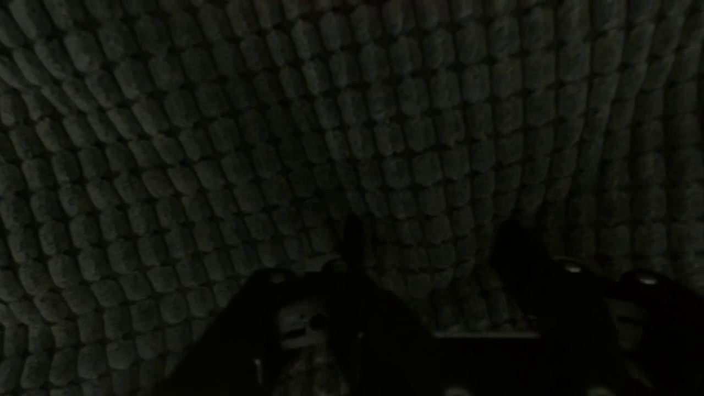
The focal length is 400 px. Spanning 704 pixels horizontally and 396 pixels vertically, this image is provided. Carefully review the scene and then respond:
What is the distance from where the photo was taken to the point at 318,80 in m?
0.131

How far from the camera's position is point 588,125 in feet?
0.456

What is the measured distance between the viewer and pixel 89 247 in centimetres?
15.1

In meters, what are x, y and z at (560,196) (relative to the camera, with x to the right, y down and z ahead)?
(0.077, -0.001, 0.150)

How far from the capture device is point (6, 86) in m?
0.134

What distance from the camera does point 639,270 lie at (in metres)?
0.119

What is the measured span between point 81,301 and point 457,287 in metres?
0.147

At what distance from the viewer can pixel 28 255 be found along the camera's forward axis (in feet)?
0.490

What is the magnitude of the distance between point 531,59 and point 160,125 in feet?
0.406

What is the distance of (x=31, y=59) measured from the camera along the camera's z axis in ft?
0.426

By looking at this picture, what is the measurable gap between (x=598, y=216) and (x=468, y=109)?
0.065m

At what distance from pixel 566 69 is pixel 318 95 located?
0.079m

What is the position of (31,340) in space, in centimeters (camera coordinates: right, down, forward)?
(-12.8, 5.6, 16.0)

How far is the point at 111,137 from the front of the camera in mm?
145

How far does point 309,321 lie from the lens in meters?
0.116

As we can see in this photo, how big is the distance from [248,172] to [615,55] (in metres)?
0.127

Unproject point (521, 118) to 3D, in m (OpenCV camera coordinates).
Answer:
(0.056, -0.027, 0.134)

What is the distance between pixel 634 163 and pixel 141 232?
18.0 centimetres
